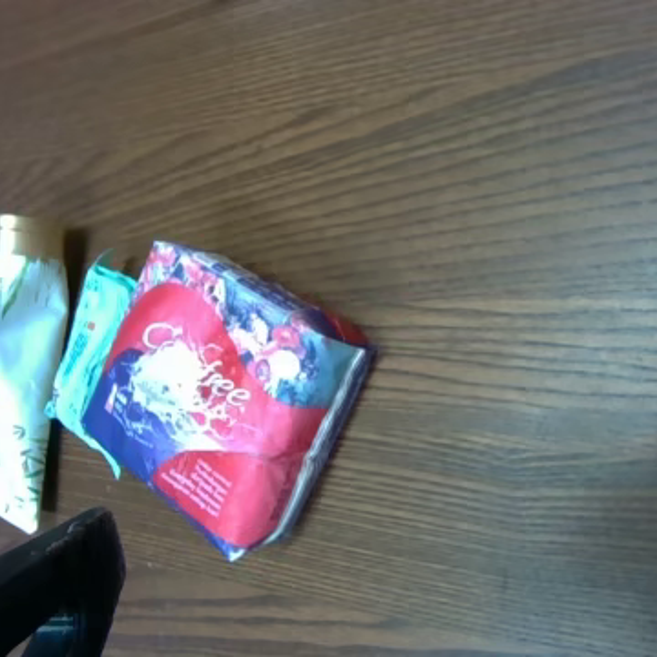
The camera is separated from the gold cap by 38.6 cm.
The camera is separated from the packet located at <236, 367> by 28.5 cm.
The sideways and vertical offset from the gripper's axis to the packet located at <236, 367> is 8.2 cm left and 6.6 cm down.
